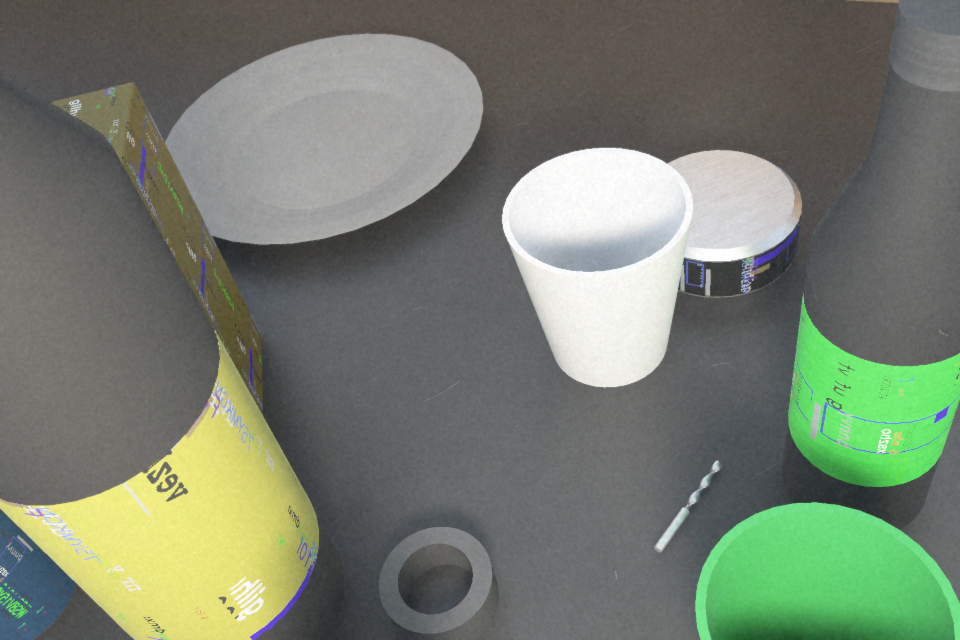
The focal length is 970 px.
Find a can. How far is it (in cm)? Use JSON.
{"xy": [737, 223], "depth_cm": 49.1}
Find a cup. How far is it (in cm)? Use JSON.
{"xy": [596, 234], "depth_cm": 48.7}
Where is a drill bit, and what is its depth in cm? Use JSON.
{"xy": [685, 509], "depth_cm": 42.4}
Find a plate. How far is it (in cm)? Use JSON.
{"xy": [325, 137], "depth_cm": 65.0}
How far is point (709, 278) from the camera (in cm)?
49.2
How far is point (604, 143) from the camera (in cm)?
60.5
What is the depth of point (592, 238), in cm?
48.8
